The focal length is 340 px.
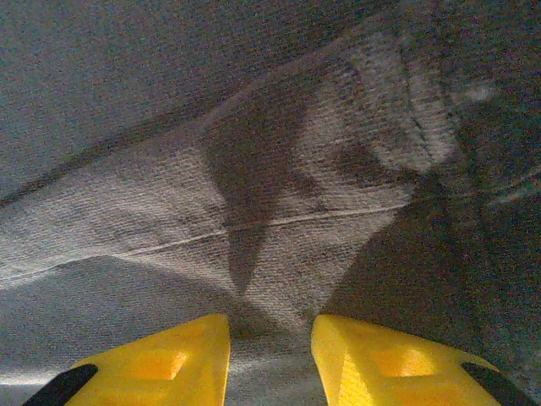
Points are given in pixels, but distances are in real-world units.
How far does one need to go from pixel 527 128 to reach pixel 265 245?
2.34 inches

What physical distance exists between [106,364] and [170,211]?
4.0 cm

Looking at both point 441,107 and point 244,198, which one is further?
point 244,198

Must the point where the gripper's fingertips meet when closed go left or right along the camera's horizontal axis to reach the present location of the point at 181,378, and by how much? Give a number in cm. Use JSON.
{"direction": "left", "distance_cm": 1.8}

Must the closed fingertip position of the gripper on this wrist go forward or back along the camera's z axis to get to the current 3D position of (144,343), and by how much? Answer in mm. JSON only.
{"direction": "back", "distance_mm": 21}

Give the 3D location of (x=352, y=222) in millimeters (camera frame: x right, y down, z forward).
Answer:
(19, 4, 77)

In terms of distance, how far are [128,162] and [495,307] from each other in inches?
3.77

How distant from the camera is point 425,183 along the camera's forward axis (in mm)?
69

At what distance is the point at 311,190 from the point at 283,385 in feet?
0.214

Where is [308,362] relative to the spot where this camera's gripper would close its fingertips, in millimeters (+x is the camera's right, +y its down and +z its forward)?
(9, 11, 3)

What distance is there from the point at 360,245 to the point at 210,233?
0.127 ft

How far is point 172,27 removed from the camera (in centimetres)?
7.1

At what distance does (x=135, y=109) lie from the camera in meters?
0.082

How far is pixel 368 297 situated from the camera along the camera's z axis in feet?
0.272

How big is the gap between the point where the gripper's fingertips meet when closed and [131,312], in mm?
52

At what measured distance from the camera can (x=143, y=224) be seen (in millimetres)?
96

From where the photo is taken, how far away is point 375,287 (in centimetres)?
8.1

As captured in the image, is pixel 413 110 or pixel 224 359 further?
pixel 224 359

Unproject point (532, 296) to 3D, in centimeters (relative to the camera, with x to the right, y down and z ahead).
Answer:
(5.6, 1.9, 7.0)

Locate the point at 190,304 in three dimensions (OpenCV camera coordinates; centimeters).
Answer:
(-2.4, 2.9, 10.1)

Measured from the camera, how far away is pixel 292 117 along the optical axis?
7.1cm

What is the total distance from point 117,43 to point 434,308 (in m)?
0.096

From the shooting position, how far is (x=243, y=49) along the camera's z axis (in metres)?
0.068

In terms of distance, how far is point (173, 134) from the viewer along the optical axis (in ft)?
0.267
